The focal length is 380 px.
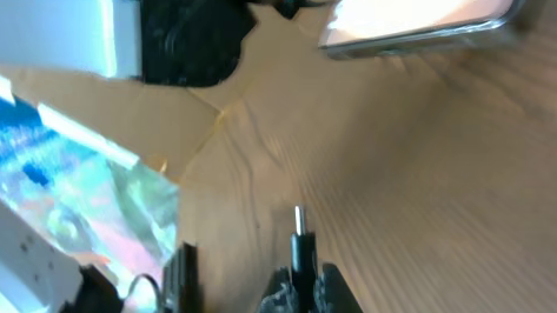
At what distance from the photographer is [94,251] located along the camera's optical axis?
0.98 metres

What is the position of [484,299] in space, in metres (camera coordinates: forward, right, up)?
(0.211, 0.117, -0.082)

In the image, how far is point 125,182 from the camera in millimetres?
922

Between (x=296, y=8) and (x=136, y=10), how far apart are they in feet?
0.31

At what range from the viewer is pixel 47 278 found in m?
0.35

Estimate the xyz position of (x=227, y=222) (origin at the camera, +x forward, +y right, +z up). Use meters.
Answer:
(0.562, -0.073, -0.097)

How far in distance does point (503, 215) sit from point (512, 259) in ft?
0.10

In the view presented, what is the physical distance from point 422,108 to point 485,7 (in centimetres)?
28.0

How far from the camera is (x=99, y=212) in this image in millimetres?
939

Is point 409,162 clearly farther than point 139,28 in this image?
Yes

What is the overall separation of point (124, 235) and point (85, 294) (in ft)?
2.06

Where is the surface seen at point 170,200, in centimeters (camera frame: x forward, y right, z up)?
(96.6, -26.8, -11.0)

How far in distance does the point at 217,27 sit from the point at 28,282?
0.27 metres

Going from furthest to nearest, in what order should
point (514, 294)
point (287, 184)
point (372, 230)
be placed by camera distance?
point (287, 184) > point (372, 230) > point (514, 294)

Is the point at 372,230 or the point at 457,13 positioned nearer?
the point at 457,13

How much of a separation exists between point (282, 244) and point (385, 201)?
139 mm

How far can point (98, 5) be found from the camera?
216 millimetres

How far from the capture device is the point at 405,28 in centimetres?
10.3

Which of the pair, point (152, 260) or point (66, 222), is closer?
point (66, 222)

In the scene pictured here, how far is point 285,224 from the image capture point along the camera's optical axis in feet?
1.41

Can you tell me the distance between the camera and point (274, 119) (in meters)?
0.64

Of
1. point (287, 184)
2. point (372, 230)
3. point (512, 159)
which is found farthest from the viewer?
point (287, 184)

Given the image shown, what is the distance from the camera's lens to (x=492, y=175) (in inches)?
9.82
